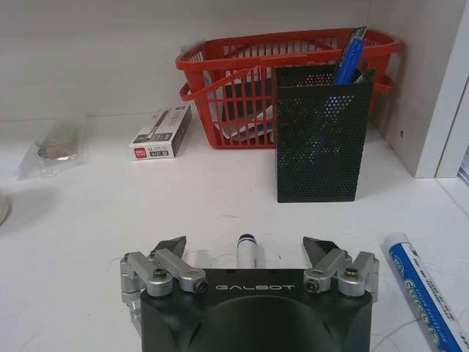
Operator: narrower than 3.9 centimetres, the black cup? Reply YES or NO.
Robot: NO.
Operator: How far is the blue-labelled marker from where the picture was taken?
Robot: About 17.2 centimetres.
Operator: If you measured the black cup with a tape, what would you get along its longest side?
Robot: About 12.9 centimetres.
